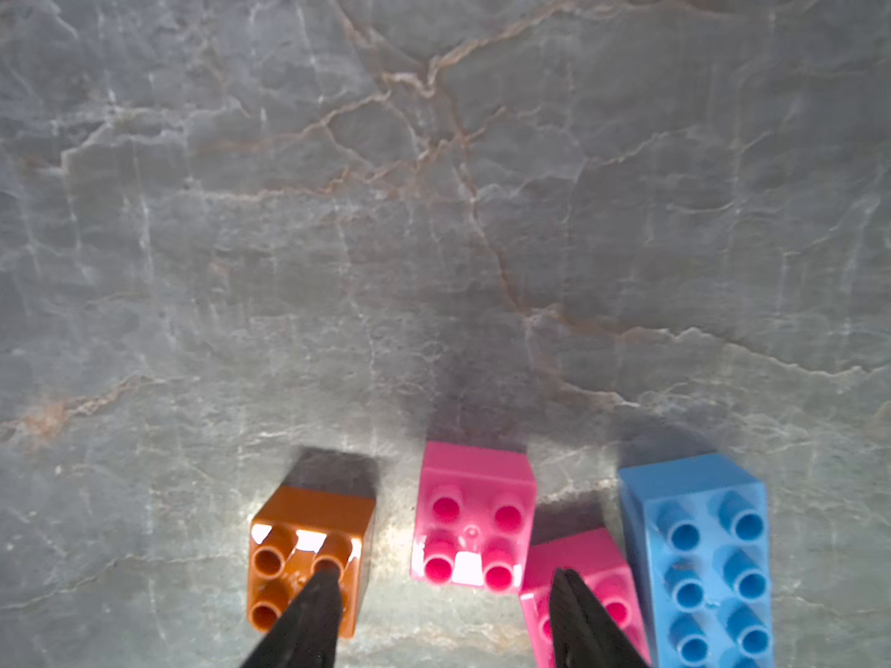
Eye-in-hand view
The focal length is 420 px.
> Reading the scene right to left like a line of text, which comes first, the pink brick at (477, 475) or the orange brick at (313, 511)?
the pink brick
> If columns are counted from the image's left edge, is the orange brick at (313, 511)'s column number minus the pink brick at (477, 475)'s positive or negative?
negative
